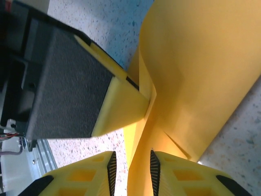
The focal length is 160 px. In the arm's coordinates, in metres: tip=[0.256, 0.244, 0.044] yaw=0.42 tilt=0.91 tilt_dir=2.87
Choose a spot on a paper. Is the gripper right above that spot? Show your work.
Paper: at (195, 69)
Spot straight below the gripper: (167, 148)
Error right in the picture: about 0.023 m
Error up in the picture: about 0.054 m
Picture right, in the arm's axes = (cos(yaw), sin(yaw)) = (cos(0.42), sin(0.42)) = (0.913, 0.408)
Picture up, in the arm's axes = (-sin(yaw), cos(yaw)) = (-0.408, 0.913)
Move = error right * picture right + error up * picture up = 0.023 * (0.913, 0.408) + 0.054 * (-0.408, 0.913) = (-0.001, 0.059) m
New position = tip + move = (0.256, 0.244) + (-0.001, 0.059) = (0.255, 0.303) m
Distance to move = sqrt((-0.001)^2 + 0.059^2) = 0.059 m
Lined up (within 0.02 m)? 0.059 >= 0.02, so no
